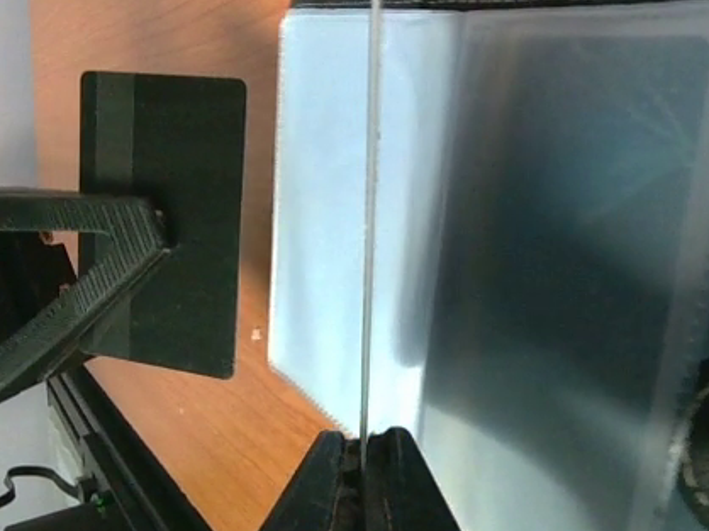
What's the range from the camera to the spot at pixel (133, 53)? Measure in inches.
The camera is 12.2 in from the spot at pixel (133, 53).
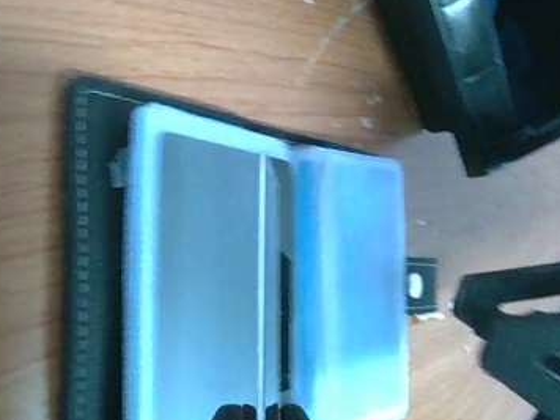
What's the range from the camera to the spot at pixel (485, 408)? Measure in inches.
The camera is 13.4 in from the spot at pixel (485, 408).
